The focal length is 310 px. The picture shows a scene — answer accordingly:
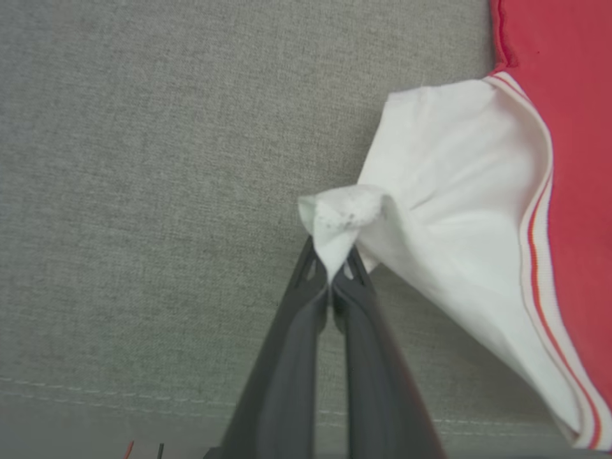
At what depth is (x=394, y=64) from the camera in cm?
15.0

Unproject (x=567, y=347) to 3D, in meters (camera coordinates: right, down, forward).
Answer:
(0.123, 0.056, 0.140)

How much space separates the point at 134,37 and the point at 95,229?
8.6 cm

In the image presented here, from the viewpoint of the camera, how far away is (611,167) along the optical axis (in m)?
0.163

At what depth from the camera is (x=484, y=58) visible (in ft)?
0.524

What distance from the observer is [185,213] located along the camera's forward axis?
12.5 centimetres

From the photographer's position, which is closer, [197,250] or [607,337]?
[197,250]

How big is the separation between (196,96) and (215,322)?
0.095 meters

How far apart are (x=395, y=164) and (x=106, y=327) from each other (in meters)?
0.128

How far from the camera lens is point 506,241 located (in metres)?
0.138

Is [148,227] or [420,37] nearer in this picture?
[148,227]

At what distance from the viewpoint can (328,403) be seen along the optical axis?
0.424ft

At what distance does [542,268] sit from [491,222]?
3.5 centimetres

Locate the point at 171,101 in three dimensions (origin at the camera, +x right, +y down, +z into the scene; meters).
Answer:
(-0.057, -0.054, 0.131)

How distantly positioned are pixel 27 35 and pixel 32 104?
0.035 m

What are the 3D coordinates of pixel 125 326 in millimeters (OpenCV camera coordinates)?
(-68, 37, 119)

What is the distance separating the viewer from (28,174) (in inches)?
4.68

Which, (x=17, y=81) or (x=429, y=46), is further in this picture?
(x=429, y=46)

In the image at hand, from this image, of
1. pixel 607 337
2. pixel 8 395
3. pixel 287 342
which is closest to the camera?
pixel 287 342

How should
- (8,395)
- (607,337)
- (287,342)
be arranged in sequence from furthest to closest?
(607,337) → (8,395) → (287,342)

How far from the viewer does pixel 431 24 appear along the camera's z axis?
0.160 m

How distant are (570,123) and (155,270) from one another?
226 mm

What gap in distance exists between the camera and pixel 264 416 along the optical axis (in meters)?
0.053
